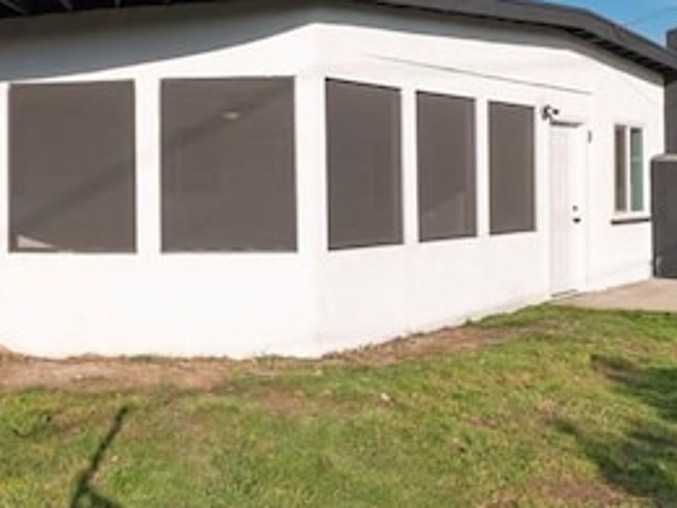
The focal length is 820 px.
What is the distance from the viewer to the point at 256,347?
657cm

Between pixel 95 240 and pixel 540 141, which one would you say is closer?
pixel 95 240

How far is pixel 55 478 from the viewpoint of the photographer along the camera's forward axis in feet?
12.5

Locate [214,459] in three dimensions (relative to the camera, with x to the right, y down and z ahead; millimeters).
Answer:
(-637, 1032, 4185)

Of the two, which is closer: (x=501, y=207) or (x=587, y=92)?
(x=501, y=207)

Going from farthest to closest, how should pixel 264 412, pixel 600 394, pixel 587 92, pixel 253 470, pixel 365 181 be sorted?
pixel 587 92 → pixel 365 181 → pixel 600 394 → pixel 264 412 → pixel 253 470

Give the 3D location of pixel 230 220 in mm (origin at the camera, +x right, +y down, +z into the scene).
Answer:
(-868, -269, 6485)

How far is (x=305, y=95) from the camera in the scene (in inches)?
256

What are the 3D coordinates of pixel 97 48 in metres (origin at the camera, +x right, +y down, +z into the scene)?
(-1.92, -1.65, 6.28)

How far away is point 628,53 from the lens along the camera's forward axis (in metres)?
11.7

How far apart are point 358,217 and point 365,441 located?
9.09 ft

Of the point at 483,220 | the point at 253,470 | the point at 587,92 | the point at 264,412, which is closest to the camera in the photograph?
the point at 253,470

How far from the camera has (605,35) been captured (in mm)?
10347

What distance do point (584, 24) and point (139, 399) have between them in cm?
700

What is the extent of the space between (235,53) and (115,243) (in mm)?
1790

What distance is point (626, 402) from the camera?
228 inches

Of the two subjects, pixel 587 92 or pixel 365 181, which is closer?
pixel 365 181

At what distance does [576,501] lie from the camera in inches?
158

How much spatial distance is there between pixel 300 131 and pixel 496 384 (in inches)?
91.8

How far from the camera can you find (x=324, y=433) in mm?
4660

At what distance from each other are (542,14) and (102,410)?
647 centimetres

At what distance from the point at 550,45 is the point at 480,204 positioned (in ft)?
7.93

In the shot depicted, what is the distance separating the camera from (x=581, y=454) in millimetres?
4674
